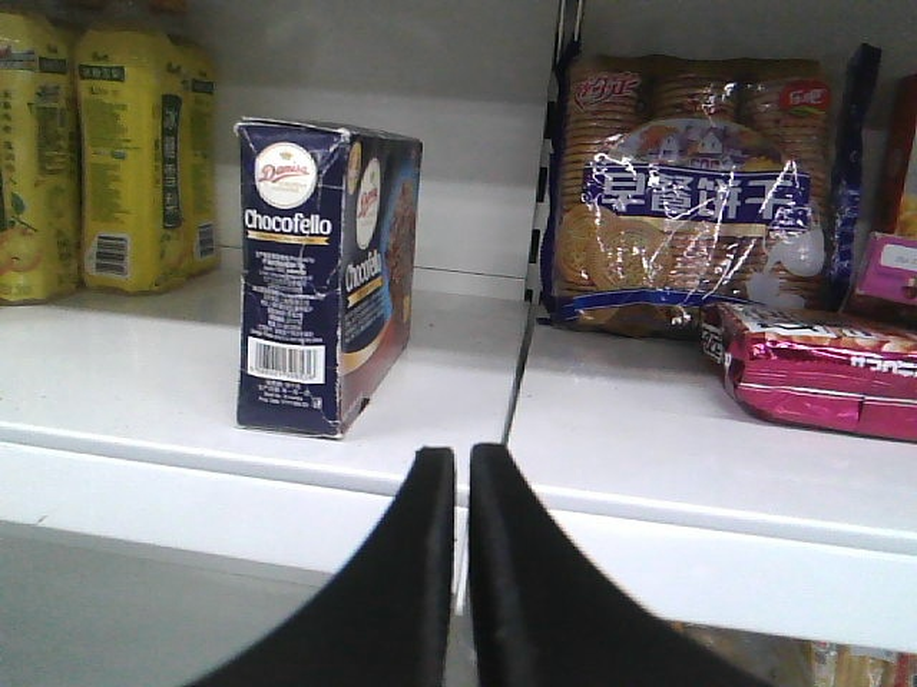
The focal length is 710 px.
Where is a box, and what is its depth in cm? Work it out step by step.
Pixel: (330, 189)
Edges: (310, 434), (329, 125)
Span in pixels = √((329 − 310)² + (434 − 125)²) = 310 px
Real span ≈ 11.8 cm
Distance = focal length × real span ÷ span in pixels = 710 × 11.8 ÷ 310 = 27.0 cm
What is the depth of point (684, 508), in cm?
23.8
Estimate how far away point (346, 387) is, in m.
0.285
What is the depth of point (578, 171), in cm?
47.4
